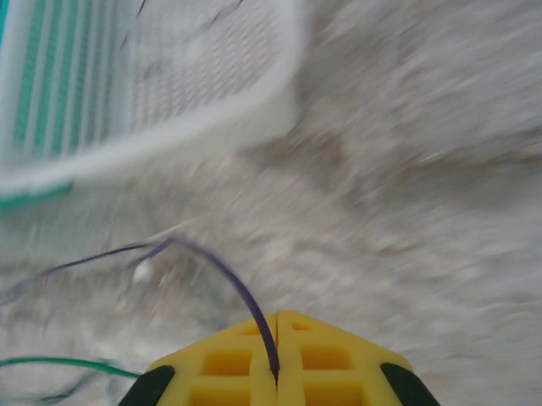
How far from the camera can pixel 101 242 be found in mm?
329

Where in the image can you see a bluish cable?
(242, 288)

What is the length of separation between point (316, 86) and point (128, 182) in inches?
8.13

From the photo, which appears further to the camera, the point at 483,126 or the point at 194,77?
the point at 194,77

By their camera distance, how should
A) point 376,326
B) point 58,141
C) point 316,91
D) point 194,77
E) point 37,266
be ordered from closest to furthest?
point 376,326
point 316,91
point 58,141
point 194,77
point 37,266

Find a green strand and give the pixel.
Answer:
(59, 361)

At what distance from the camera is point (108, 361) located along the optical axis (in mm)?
288

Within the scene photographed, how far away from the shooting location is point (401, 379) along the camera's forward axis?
5.8 cm

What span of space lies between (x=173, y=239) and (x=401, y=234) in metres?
0.189

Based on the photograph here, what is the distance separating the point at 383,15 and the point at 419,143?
0.117m

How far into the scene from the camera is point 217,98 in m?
0.305

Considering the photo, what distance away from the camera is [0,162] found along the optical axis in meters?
0.251

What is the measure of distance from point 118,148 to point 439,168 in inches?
8.05

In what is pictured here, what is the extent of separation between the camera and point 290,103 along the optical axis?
0.230 metres

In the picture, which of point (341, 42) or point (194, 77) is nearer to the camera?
point (341, 42)

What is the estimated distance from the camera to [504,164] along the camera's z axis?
0.205 metres

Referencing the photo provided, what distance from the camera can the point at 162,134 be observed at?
18.4 centimetres

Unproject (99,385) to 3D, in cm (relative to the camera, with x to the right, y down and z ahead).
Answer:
(-15.1, 15.9, 28.6)

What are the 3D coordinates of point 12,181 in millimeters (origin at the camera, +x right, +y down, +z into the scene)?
(-184, -16, 232)
